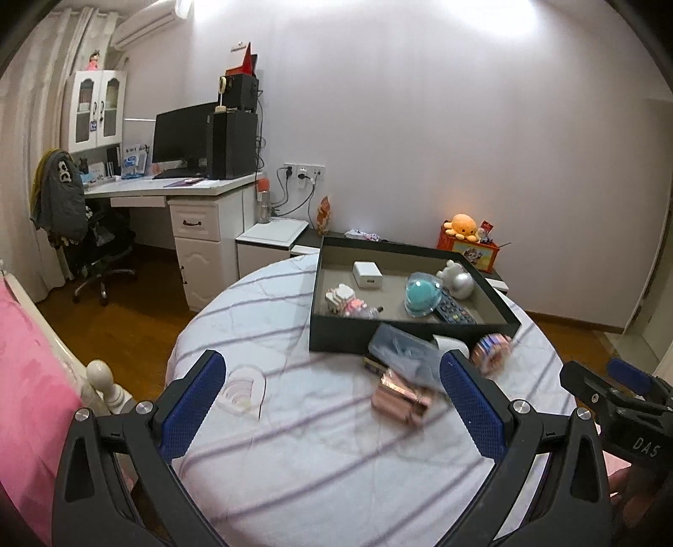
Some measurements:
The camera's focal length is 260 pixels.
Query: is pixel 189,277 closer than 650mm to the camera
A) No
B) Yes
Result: A
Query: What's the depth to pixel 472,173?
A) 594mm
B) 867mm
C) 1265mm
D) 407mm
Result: C
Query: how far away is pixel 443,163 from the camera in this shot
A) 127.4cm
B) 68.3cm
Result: A
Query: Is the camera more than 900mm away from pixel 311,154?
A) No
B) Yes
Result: B
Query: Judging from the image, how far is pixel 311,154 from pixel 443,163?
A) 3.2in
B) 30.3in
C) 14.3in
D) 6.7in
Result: B
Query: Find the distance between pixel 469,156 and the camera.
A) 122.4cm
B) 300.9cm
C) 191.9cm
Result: A
